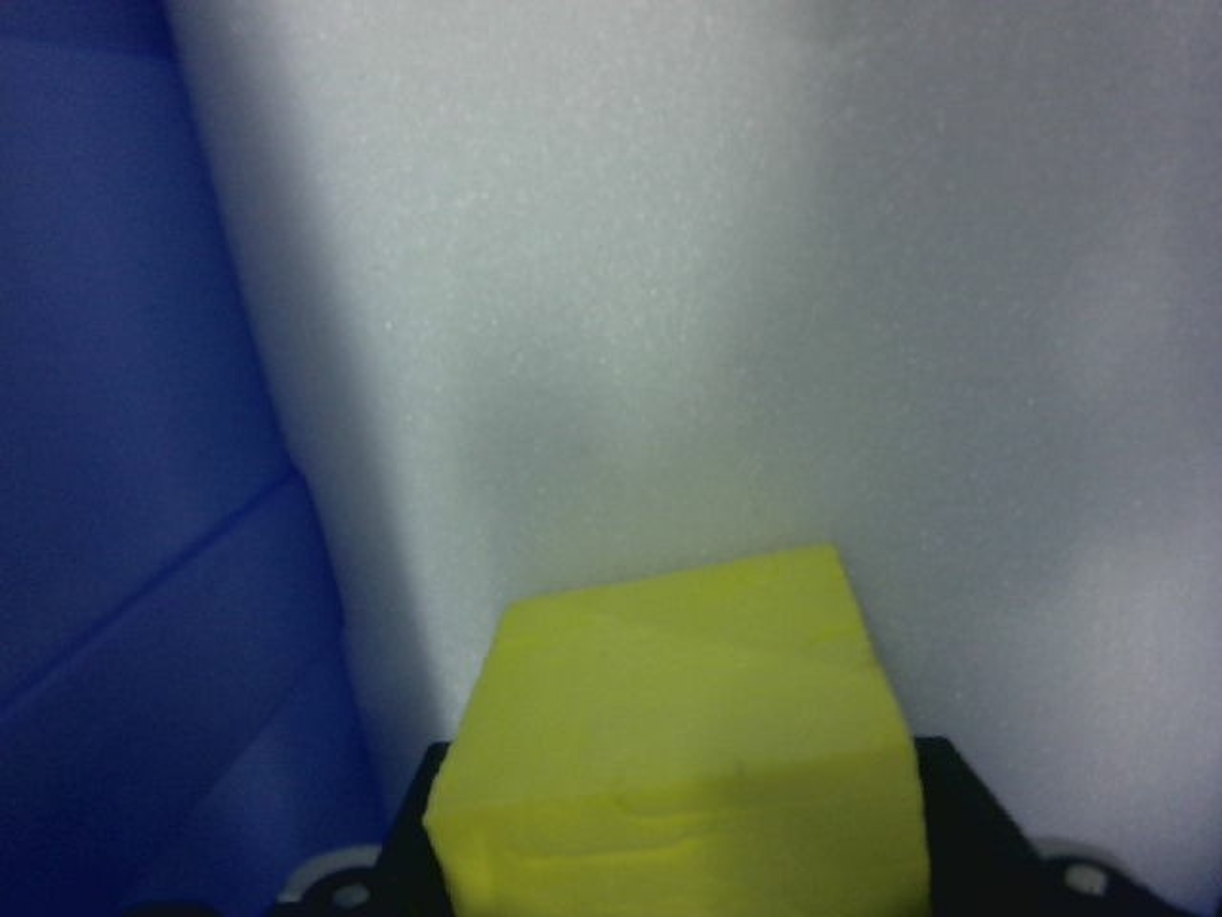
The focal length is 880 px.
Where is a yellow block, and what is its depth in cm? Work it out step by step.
Location: (684, 744)
Edge pixels: (459, 731), (905, 731)
Apparent size = 905 - 459 = 446 px
True size ~ 6.2 cm
Depth = focal length * true size / apparent size = 880 * 6.2 / 446 = 12.2 cm
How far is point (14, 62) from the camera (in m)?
0.115
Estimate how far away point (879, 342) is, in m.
0.151
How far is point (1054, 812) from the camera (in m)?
0.176
